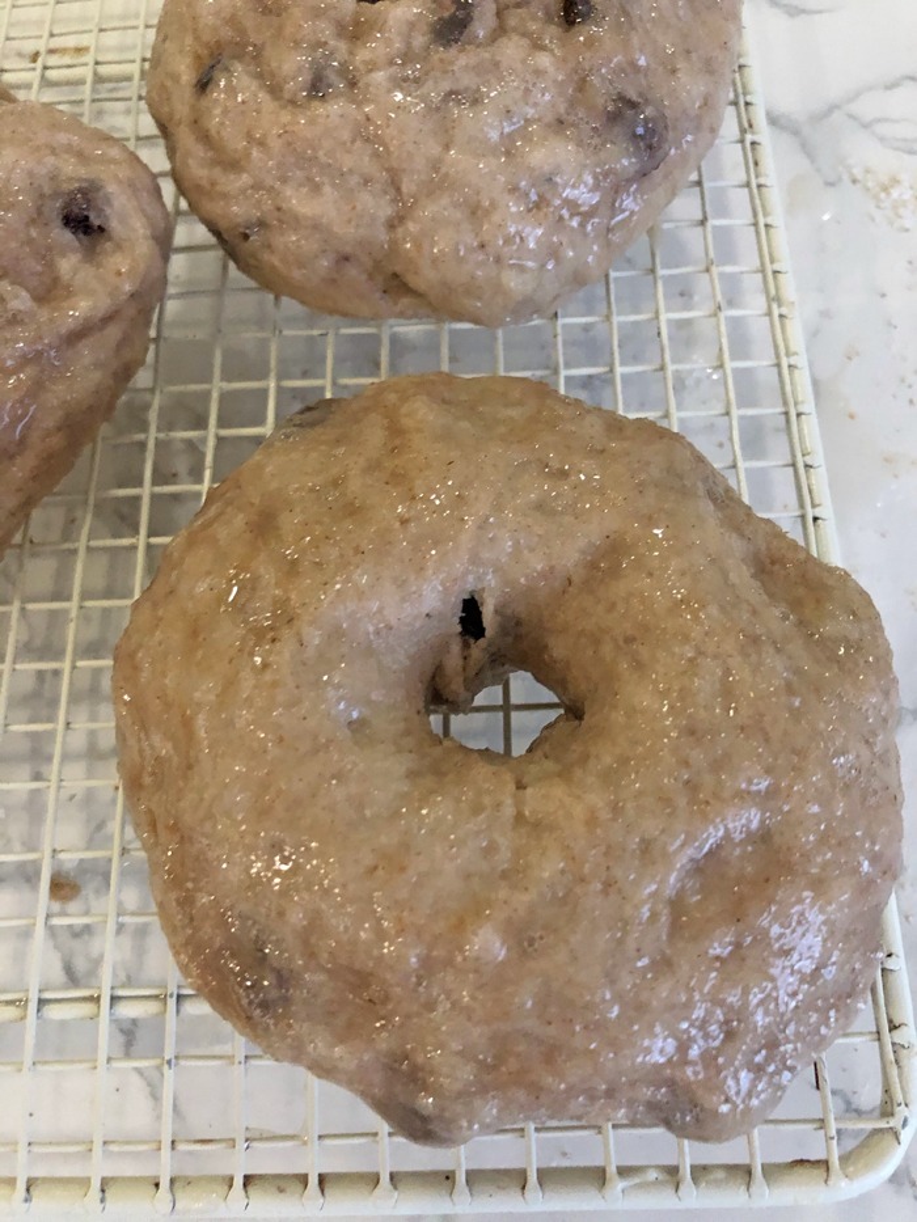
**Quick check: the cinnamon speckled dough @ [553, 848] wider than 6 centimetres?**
Yes.

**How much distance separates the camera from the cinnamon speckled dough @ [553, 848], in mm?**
229 millimetres.

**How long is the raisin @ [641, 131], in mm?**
13 millimetres.

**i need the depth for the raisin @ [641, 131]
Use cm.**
26.9 centimetres.

